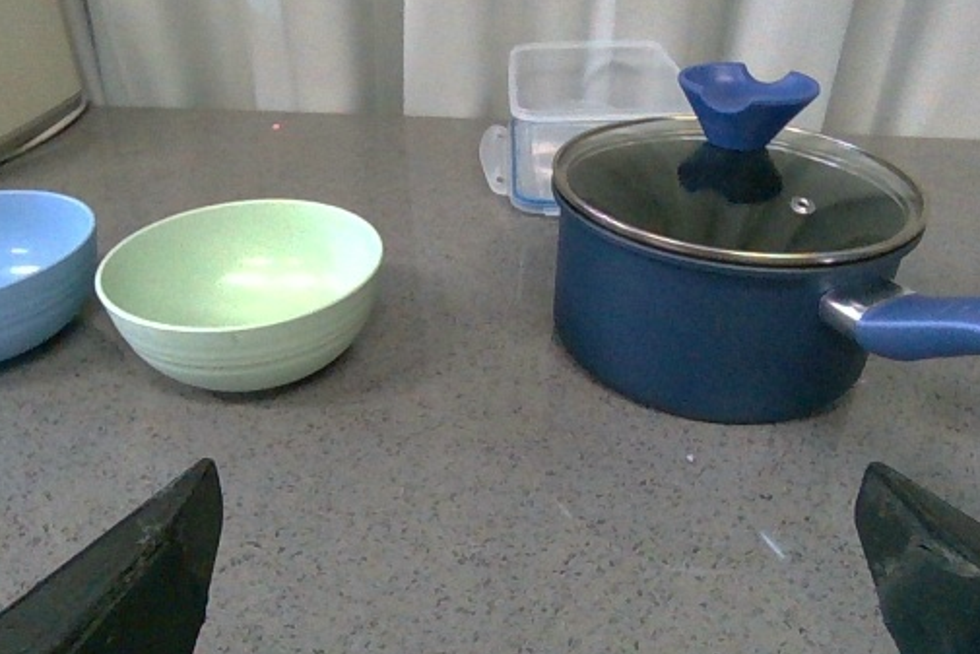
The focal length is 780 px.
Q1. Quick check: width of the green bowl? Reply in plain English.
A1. About 0.124 m across.

